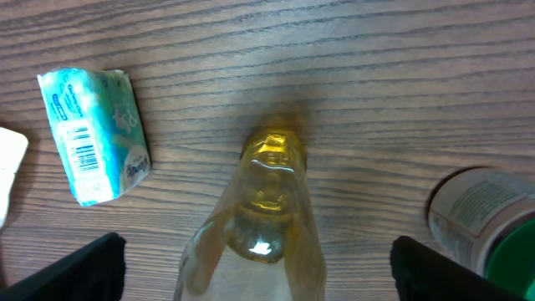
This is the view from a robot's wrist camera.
<question>Quick check: is the end effector to the left of the teal packet?</question>
<answer>No.</answer>
<question>Sideways direction to move the gripper away from the lid?</question>
<answer>left</answer>
